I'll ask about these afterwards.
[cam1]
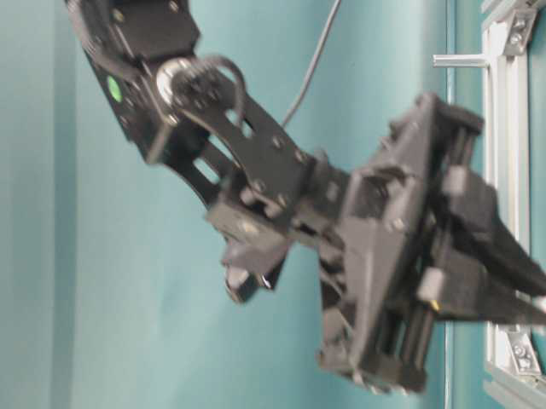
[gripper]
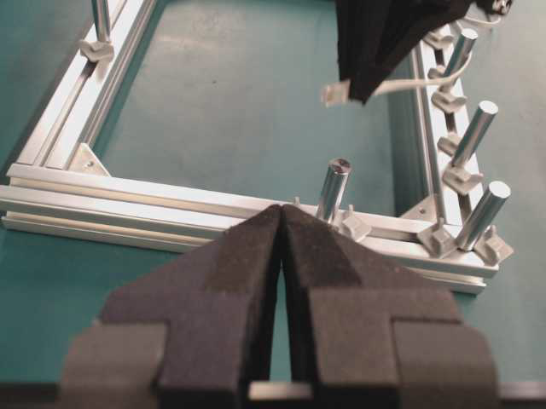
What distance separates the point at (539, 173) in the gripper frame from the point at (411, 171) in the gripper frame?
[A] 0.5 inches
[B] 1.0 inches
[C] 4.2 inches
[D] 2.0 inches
[C]
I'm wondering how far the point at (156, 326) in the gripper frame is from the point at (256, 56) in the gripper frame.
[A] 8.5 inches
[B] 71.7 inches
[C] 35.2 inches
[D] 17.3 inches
[D]
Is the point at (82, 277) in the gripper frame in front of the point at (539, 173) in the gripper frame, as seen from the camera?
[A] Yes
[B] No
[A]
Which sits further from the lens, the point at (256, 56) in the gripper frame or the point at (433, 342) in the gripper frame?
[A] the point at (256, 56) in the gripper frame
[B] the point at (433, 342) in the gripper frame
[A]
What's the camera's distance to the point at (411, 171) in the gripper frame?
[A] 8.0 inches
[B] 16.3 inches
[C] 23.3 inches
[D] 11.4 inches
[B]
